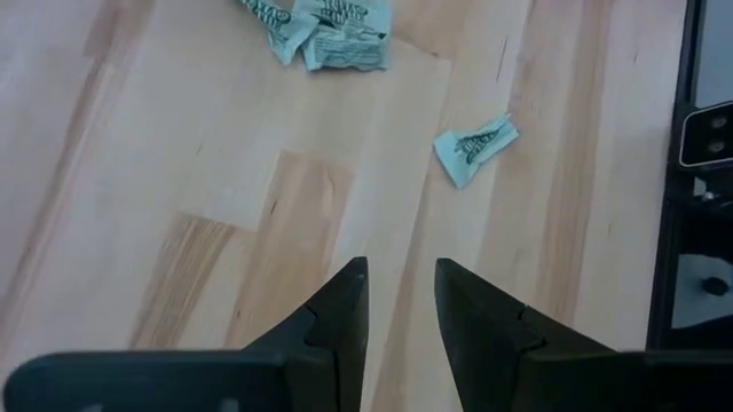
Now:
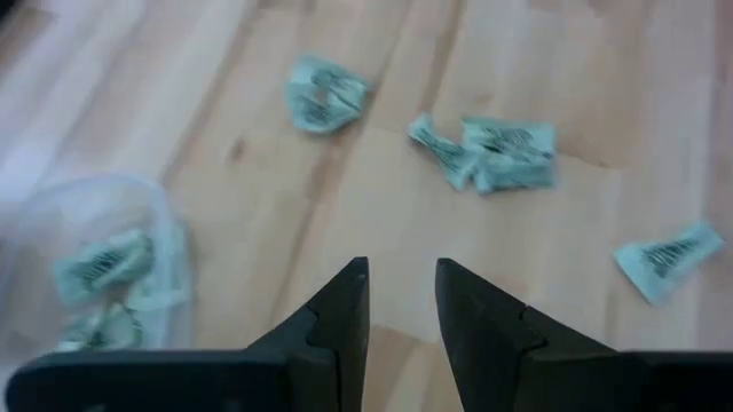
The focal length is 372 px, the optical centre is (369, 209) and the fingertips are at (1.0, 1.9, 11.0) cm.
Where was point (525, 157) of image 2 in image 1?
[358, 34]
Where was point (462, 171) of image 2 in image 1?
[289, 42]
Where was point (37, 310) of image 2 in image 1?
out of view
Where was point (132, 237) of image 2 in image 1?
out of view
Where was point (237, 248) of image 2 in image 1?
out of view
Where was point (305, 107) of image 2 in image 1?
out of view
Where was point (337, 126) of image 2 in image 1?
out of view
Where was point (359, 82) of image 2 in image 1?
out of view
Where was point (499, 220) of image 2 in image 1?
[327, 103]
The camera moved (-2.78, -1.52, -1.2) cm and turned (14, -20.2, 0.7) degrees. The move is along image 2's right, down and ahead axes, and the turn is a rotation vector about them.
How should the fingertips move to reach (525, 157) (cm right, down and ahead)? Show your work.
Match in image 1: (358, 34)
Lens distortion: small
Without the rotation = (358, 34) rotated by (-14, 20.2, -0.7) degrees = (488, 130)
Disparity in x = 488 - 525 = -37 px
Pixels from centre = 488 - 369 = 119 px
Depth = (focal length * move right - pixels from centre * move ahead) / disparity = (372 * (-2.78) - 119 * (-1.2)) / (-37) = (-1034.16 - (-142.8)) / (-37) = -891.36 / (-37) = 24.1 cm
Right of the camera = (x - centre x) * depth / focal length = (525 - 369) * 24.1 / 372 = 10.1 cm
Down from the camera = (y - centre y) * depth / focal length = (157 - 209) * 24.1 / 372 = -3.4 cm
From the fingertips = (right, down, depth) - fingertips = (10.1, -3.4, 24.1) - (1.0, 1.9, 11.0) = (9.1, -5.3, 13.1) cm
Between the fingers? no
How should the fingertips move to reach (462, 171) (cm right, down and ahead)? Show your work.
Match in image 1: (289, 42)
Lens distortion: small
Without the rotation = (289, 42) rotated by (-14, 20.2, -0.7) degrees = (422, 144)
Disparity in x = 422 - 462 = -40 px
Pixels from centre = 422 - 369 = 53 px
Depth = (focal length * move right - pixels from centre * move ahead) / disparity = (372 * (-2.78) - 53 * (-1.2)) / (-40) = (-1034.16 - (-63.6)) / (-40) = -970.56 / (-40) = 24.3 cm
Right of the camera = (x - centre x) * depth / focal length = (462 - 369) * 24.3 / 372 = 6.1 cm
Down from the camera = (y - centre y) * depth / focal length = (171 - 209) * 24.3 / 372 = -2.5 cm
From the fingertips = (right, down, depth) - fingertips = (6.1, -2.5, 24.3) - (1.0, 1.9, 11.0) = (5.1, -4.4, 13.3) cm
Between the fingers? no
